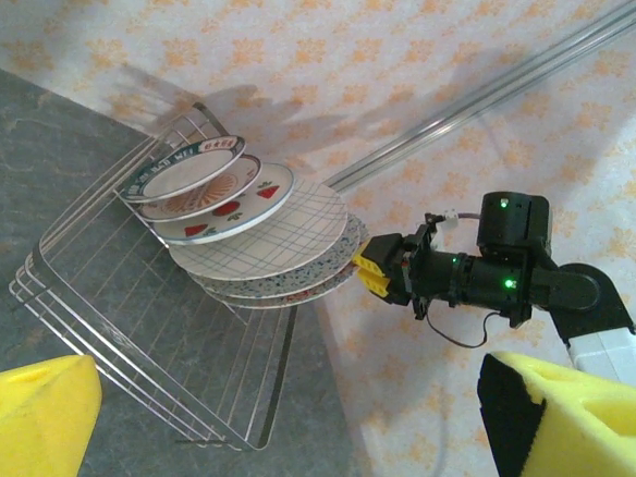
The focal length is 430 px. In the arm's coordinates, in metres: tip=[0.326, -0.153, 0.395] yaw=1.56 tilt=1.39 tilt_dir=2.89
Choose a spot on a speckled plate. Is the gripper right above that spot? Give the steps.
Speckled plate: pixel (329, 264)
Spot straight below the gripper: left of the picture
Error right in the picture ≈ 0.286 m
Error up in the picture ≈ 0.307 m
Picture right, in the arm's axes = (cos(yaw), sin(yaw)) = (cos(1.56), sin(1.56)) = (0.011, 1.000)
Picture up, in the arm's axes = (-sin(yaw), cos(yaw)) = (-1.000, 0.011)
Move = error right × picture right + error up × picture up = 0.286 × (0.011, 1.000) + 0.307 × (-1.000, 0.011) = (-0.304, 0.289) m
Target = tip + move = (0.326, -0.153) + (-0.304, 0.289) = (0.022, 0.136) m
Distance to move = √((-0.304)² + 0.289²) = 0.419 m
Lined up (within 0.02 m)? 0.419 ≥ 0.02, so no
